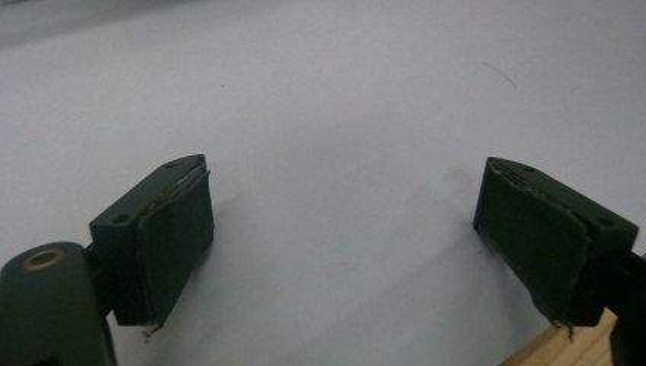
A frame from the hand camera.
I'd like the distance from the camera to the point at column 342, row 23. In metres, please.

0.166 m

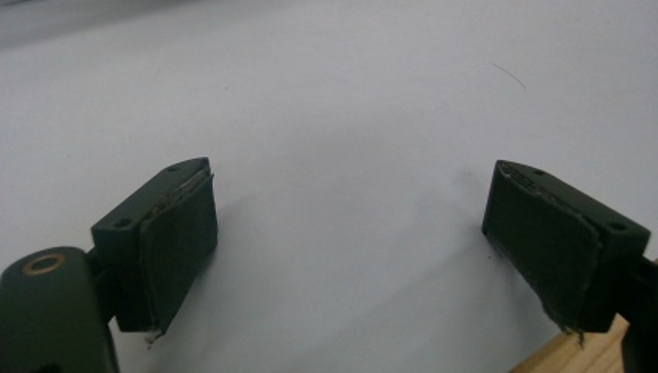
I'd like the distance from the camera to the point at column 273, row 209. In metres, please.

0.108 m

